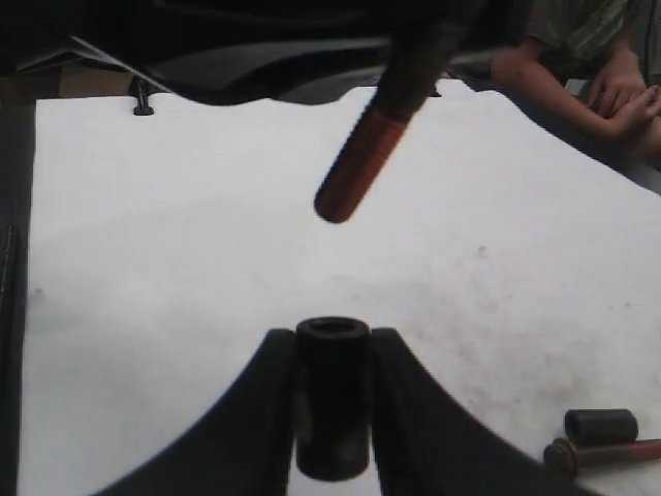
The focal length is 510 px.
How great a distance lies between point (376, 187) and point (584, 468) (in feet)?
1.002

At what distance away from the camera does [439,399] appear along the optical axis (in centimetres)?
8.5

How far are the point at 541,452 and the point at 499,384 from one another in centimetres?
4.6

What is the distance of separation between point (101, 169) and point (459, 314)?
1.154 ft

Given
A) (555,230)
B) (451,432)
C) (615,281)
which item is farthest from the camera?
(555,230)

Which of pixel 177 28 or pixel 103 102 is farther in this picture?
pixel 103 102

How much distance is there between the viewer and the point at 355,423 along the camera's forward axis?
108 millimetres

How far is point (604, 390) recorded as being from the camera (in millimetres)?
323

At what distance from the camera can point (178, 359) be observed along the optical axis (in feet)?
1.009

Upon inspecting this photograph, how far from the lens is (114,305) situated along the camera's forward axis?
1.114ft

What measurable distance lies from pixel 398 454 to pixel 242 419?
2.7cm

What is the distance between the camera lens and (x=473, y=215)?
48.5cm

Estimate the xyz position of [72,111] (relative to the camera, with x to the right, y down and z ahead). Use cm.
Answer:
(-29.8, -13.2, 58.7)

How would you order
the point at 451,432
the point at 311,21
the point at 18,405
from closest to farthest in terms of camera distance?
the point at 451,432, the point at 311,21, the point at 18,405

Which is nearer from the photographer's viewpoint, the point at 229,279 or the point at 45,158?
the point at 229,279

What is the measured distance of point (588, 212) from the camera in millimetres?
512

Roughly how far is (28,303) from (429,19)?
0.338 meters

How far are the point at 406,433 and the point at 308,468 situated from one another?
0.134 ft

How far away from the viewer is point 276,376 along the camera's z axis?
92 millimetres

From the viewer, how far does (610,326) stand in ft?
1.227

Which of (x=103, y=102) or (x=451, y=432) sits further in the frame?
(x=103, y=102)

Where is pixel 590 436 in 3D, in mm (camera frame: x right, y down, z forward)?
(143, 116, 281)

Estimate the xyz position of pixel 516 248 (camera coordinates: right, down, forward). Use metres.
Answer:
(0.163, 0.020, 0.446)
